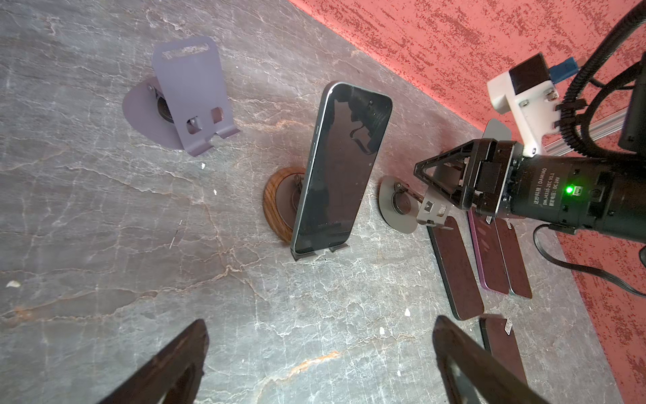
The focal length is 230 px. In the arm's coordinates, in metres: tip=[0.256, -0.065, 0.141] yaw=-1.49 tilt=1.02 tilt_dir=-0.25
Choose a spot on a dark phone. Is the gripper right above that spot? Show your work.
Dark phone: pixel (465, 300)
Going straight down, the gripper lands at: (247, 329)
Gap right in the picture ≈ 0.314 m
Gap up in the picture ≈ 0.030 m
Picture right, in the arm's axes = (cos(yaw), sin(yaw)) = (cos(-1.49), sin(-1.49)) = (0.081, -0.997)
Picture up, in the arm's axes = (-sin(yaw), cos(yaw)) = (0.997, 0.081)
Move = gap right × picture right + gap up × picture up = 0.314 × (0.081, -0.997) + 0.030 × (0.997, 0.081) = (0.055, -0.311) m
Goal = tip + move = (0.256, -0.065) + (0.055, -0.311) = (0.311, -0.376) m
Length of the move = √(0.055² + (-0.311)²) = 0.316 m
Lined up (within 0.02 m)? 0.316 ≥ 0.02, so no
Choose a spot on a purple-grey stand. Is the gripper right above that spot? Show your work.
Purple-grey stand: pixel (176, 107)
Going straight down, the gripper lands at: (247, 329)
Gap right in the picture ≈ -0.091 m
Gap up in the picture ≈ 0.157 m
Picture right, in the arm's axes = (cos(yaw), sin(yaw)) = (cos(-1.49), sin(-1.49)) = (0.081, -0.997)
Picture up, in the arm's axes = (-sin(yaw), cos(yaw)) = (0.997, 0.081)
Move = gap right × picture right + gap up × picture up = -0.091 × (0.081, -0.997) + 0.157 × (0.997, 0.081) = (0.149, 0.103) m
Goal = tip + move = (0.256, -0.065) + (0.149, 0.103) = (0.405, 0.038) m
Length of the move = √(0.149² + 0.103²) = 0.181 m
Lined up (within 0.02 m)? 0.181 ≥ 0.02, so no
